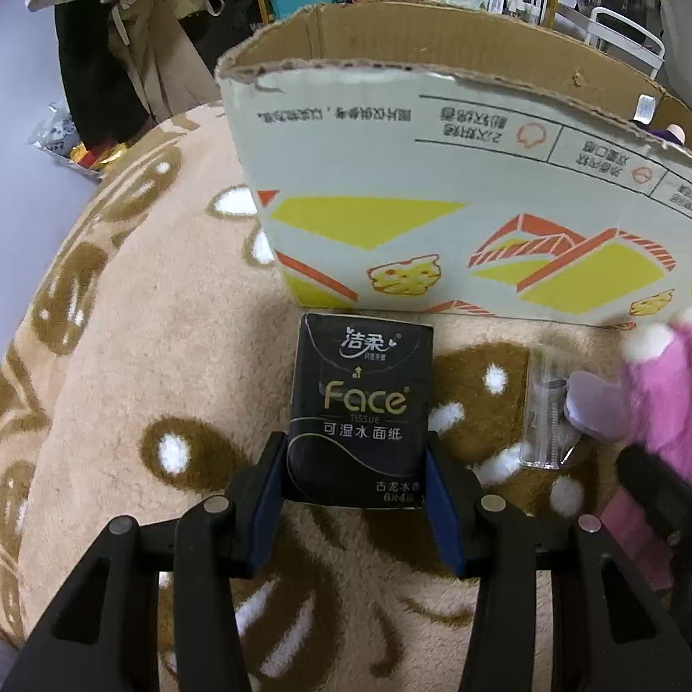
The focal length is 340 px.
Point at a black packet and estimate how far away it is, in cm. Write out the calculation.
Pixel: (363, 373)
Opposite edges: (351, 507), (370, 318)
Size in the image = sqrt((370 - 351)**2 + (507 - 318)**2) = 190 px
True size ~ 6.3 cm
Depth = focal length * true size / size in the image = 340 * 6.3 / 190 = 11.3 cm
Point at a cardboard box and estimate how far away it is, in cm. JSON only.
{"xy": [429, 158], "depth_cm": 7.2}
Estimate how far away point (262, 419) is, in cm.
13.7
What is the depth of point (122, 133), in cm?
55.9
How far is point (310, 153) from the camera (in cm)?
7.4
